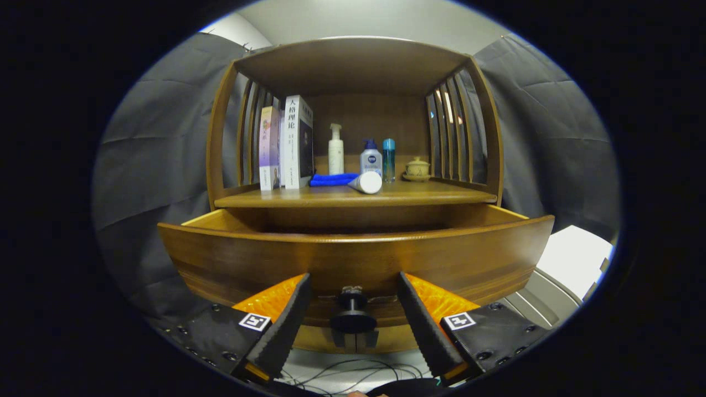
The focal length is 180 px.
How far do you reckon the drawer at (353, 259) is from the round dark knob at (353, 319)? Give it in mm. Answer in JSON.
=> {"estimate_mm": 56}
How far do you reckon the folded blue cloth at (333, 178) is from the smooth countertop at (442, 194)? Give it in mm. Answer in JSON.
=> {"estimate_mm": 264}
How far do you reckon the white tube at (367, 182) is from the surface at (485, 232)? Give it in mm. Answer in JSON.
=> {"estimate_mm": 195}
